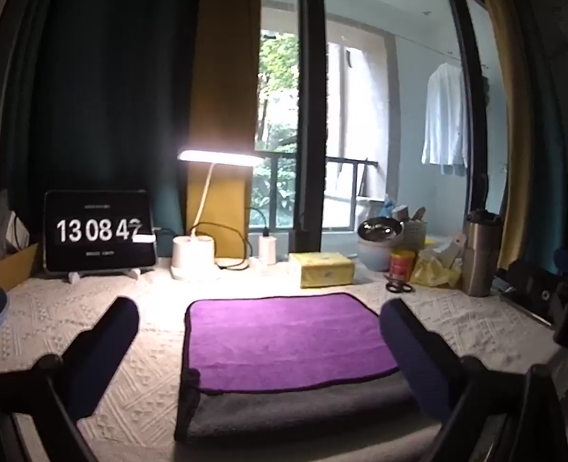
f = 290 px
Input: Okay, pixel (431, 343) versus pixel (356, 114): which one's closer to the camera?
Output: pixel (431, 343)
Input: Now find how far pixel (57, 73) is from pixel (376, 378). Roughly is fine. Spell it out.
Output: eighty-three centimetres
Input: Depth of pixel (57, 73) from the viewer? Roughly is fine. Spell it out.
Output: forty-four centimetres
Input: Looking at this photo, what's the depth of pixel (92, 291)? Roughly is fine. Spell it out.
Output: forty-three centimetres
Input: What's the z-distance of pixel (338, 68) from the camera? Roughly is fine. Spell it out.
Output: two hundred fifty-seven centimetres
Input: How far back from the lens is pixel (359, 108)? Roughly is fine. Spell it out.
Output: two hundred sixty-eight centimetres
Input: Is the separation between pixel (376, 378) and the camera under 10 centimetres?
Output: no
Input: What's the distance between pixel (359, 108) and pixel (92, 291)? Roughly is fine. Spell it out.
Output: two hundred eighty-four centimetres
